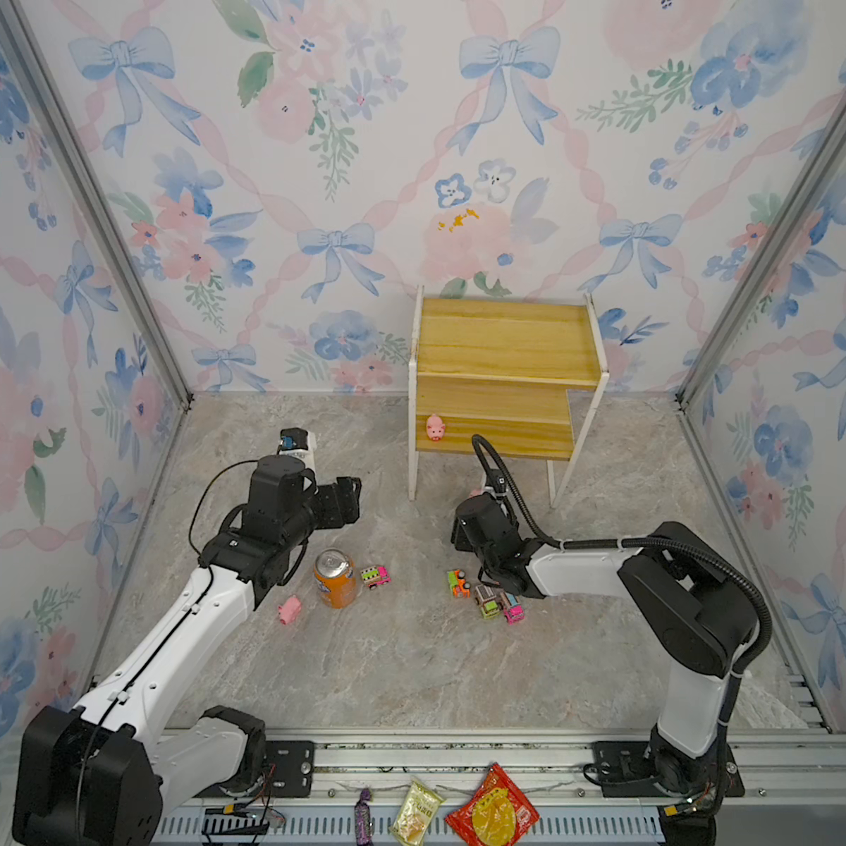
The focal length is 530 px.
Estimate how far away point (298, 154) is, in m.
0.86
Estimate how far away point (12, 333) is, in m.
0.72
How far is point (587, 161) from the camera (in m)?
0.87
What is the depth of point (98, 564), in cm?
93.7
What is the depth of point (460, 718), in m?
0.81
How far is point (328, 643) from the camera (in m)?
0.87
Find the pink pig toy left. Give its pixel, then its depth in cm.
(292, 607), 89.1 cm
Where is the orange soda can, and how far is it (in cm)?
(334, 576), 83.4 cm
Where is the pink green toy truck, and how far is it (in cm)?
(377, 575), 91.8 cm
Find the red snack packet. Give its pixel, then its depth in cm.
(497, 801), 71.8 cm
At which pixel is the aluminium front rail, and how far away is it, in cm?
(581, 791), 74.1 cm
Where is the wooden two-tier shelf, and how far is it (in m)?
(495, 377), 0.798 m
